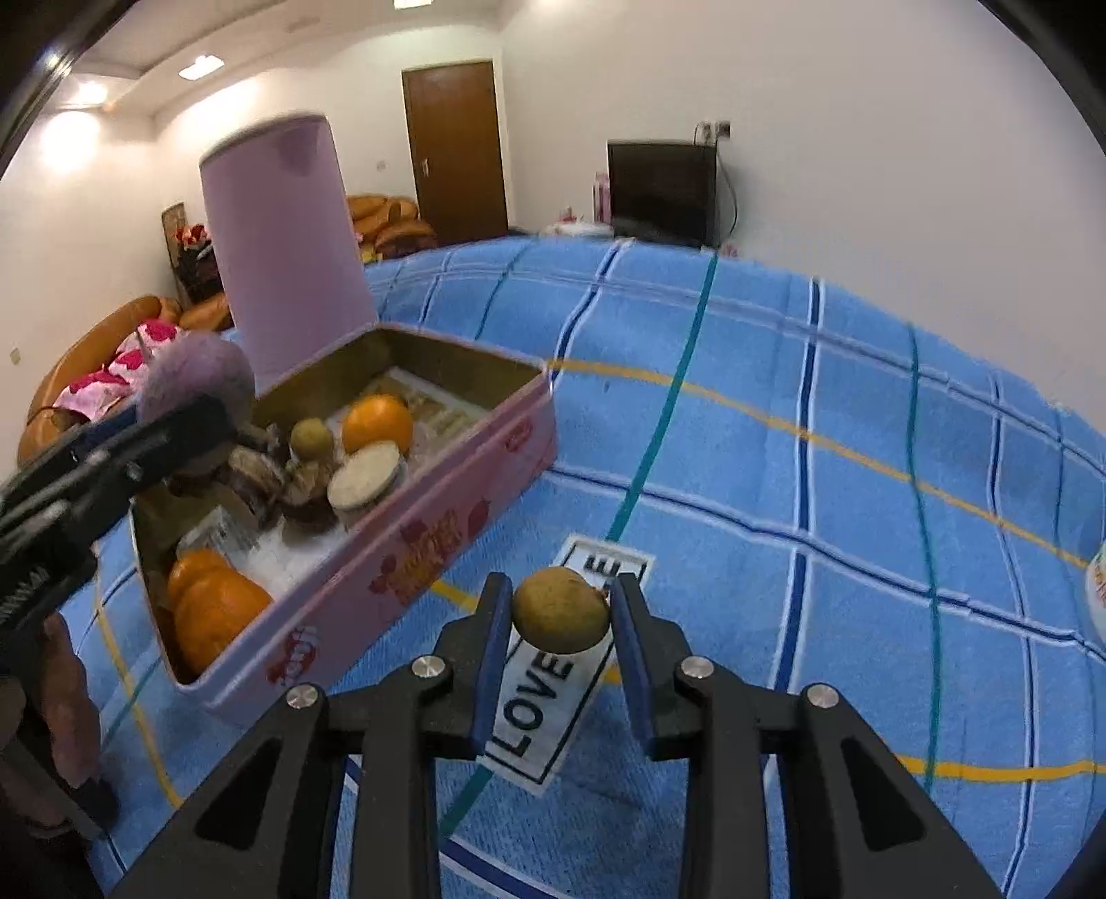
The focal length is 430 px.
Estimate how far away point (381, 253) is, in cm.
275.8
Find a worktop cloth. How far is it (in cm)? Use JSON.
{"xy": [864, 428], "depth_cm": 20.2}
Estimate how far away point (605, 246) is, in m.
0.298
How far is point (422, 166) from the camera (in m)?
3.106
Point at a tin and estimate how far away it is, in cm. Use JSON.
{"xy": [415, 546], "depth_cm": 14.4}
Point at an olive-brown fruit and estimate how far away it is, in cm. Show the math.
Pixel: (562, 608)
Edges: (521, 583), (599, 643)
Size in pixels = √((599 - 521)² + (643 - 583)²) = 98 px
Real size ≈ 2.8 cm
Depth = focal length × real size / size in pixels = 430 × 2.8 / 98 = 12.3 cm
